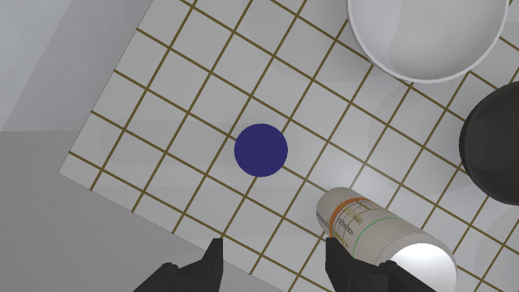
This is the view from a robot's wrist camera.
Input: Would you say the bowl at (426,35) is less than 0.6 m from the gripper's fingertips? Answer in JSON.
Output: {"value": true}
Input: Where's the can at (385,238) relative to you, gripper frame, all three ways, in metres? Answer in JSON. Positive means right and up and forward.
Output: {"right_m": 0.069, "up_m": 0.004, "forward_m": 0.012}
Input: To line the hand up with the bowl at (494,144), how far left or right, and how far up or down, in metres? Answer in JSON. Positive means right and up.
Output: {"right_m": 0.249, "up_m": 0.049}
